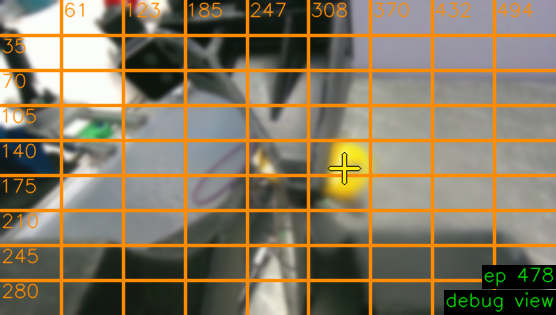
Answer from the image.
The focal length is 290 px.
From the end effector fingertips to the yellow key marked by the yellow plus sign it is 2 inches.
